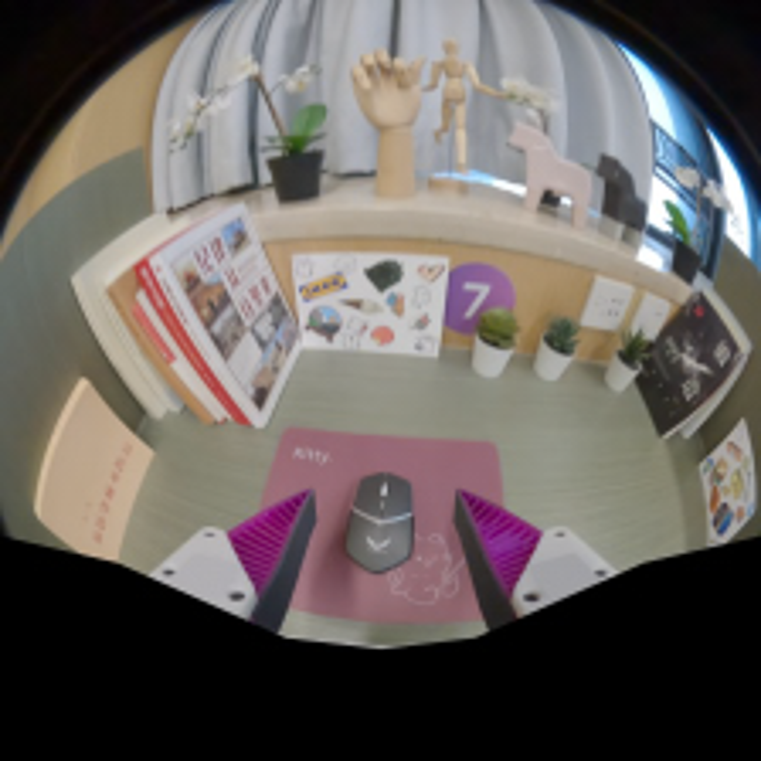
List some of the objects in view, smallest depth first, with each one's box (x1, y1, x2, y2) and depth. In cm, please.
- pink mouse pad: [262, 428, 503, 625]; 22.9 cm
- red and white book: [132, 289, 231, 421]; 23.7 cm
- black computer mouse: [347, 472, 414, 574]; 24.8 cm
- red and white book: [136, 204, 299, 428]; 27.5 cm
- pink horse figurine: [510, 122, 591, 228]; 30.4 cm
- white orchid black pot: [268, 149, 323, 200]; 32.7 cm
- small potted succulent: [605, 330, 649, 391]; 34.3 cm
- white orchid black pot: [605, 353, 642, 394]; 36.8 cm
- small potted succulent: [533, 316, 581, 380]; 37.3 cm
- purple round sign: [445, 265, 516, 336]; 38.5 cm
- white orchid black pot: [533, 340, 574, 380]; 38.8 cm
- small potted succulent: [472, 309, 520, 377]; 39.0 cm
- white orchid black pot: [472, 333, 513, 377]; 39.6 cm
- sticker sheet: [292, 251, 448, 357]; 40.6 cm

